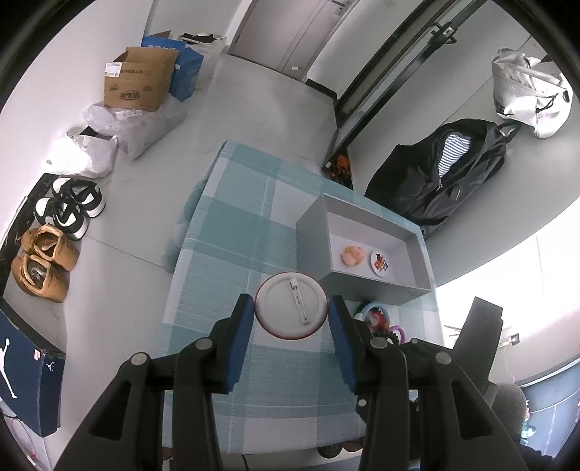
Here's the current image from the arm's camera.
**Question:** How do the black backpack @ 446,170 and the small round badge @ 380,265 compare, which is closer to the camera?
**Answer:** The small round badge.

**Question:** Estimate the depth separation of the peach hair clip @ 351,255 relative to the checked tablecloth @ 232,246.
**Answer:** 6.1 centimeters.

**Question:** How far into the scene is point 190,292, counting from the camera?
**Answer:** 18.6 centimeters.

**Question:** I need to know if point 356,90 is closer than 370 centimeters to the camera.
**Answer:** Yes.

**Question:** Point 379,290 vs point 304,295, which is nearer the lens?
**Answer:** Point 304,295.

